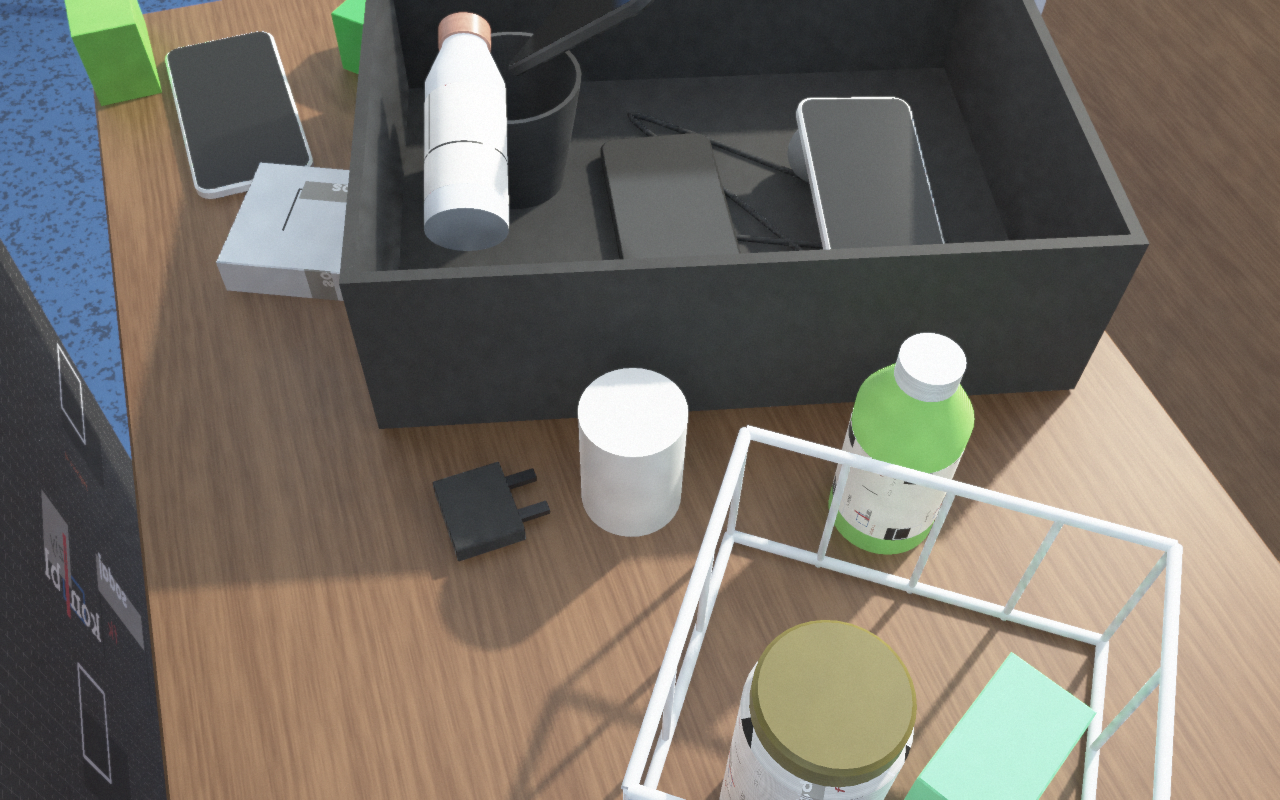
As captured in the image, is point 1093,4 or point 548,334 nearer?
point 548,334

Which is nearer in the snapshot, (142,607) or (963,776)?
(963,776)

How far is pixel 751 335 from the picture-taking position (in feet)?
2.031

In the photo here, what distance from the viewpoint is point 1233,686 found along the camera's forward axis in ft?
1.894

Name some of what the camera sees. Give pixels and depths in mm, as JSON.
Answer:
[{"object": "cylinder", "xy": [632, 450], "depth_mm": 563}, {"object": "bottle", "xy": [465, 140], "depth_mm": 630}]

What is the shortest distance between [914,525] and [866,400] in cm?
8.1

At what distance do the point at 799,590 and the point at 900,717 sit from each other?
0.185 metres

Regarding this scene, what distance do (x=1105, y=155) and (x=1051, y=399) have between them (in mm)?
142

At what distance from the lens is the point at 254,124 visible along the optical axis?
0.800m

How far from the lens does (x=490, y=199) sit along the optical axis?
623 millimetres

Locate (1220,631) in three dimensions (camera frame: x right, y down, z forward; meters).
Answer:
(0.294, 0.117, 0.595)

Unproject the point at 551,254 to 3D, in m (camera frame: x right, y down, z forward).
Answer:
(-0.055, -0.091, 0.736)

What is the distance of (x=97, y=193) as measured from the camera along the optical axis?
1814 millimetres

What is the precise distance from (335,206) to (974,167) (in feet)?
1.379

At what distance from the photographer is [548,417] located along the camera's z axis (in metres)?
0.662

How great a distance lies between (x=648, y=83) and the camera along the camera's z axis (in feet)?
2.750

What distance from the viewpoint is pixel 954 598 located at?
596 millimetres

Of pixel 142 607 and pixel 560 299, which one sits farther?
pixel 142 607
